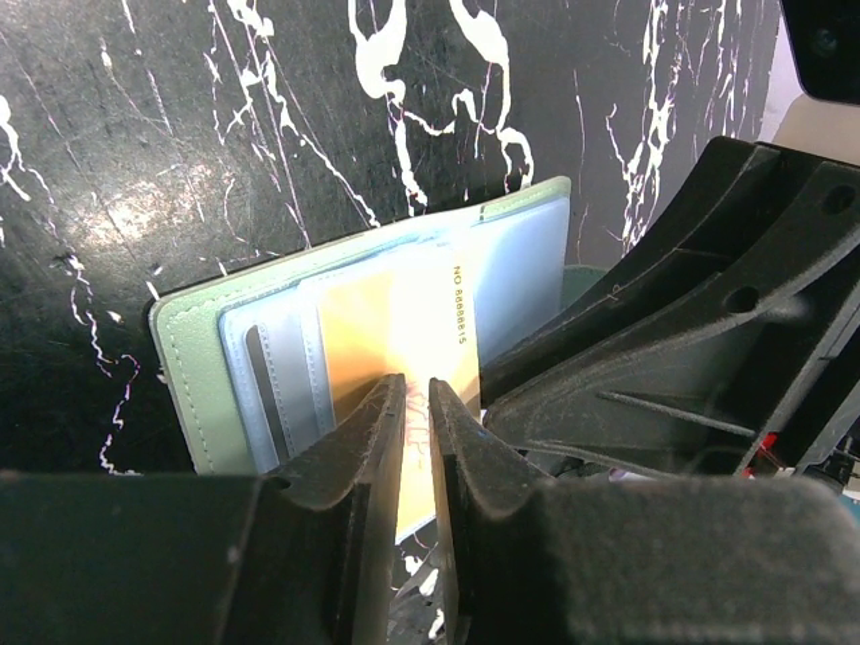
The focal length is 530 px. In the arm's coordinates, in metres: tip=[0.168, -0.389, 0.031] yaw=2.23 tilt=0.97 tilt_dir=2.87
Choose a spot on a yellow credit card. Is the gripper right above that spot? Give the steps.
Yellow credit card: pixel (401, 316)
Spot straight below the gripper: (404, 387)
Error right in the picture ≈ 0.001 m
Error up in the picture ≈ 0.021 m
Picture right, in the arm's axes = (cos(yaw), sin(yaw)) = (cos(2.23), sin(2.23)) = (-0.612, 0.790)
Picture up, in the arm's axes = (-sin(yaw), cos(yaw)) = (-0.790, -0.612)
Move = error right * picture right + error up * picture up = 0.001 * (-0.612, 0.790) + 0.021 * (-0.790, -0.612) = (-0.017, -0.012) m
Goal = tip + move = (0.168, -0.389) + (-0.017, -0.012) = (0.151, -0.401) m
Distance to move = sqrt((-0.017)^2 + (-0.012)^2) = 0.021 m
Lined up (within 0.02 m)? 0.021 >= 0.02, so no
